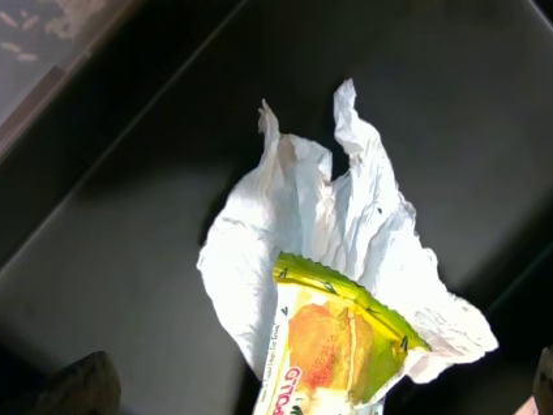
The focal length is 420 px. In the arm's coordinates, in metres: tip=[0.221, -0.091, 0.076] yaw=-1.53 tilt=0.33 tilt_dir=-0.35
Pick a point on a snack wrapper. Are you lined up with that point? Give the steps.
Snack wrapper: at (343, 341)
Spot straight below the gripper: (302, 329)
Error right in the image ≈ 0.014 m
Error up in the image ≈ -0.005 m
Image right, in the arm's axes = (cos(yaw), sin(yaw)) = (cos(-1.53), sin(-1.53)) = (0.041, -0.999)
Image up, in the arm's axes = (-sin(yaw), cos(yaw)) = (0.999, 0.041)
Move = error right * image right + error up * image up = 0.014 * (0.041, -0.999) + (-0.005) * (0.999, 0.041) = (-0.004, -0.014) m
Target = tip + move = (0.221, -0.091) + (-0.004, -0.014) = (0.217, -0.105) m
Distance to move = sqrt((-0.004)^2 + (-0.014)^2) = 0.015 m
Lined up (within 0.02 m)? 0.015 < 0.02, so yes
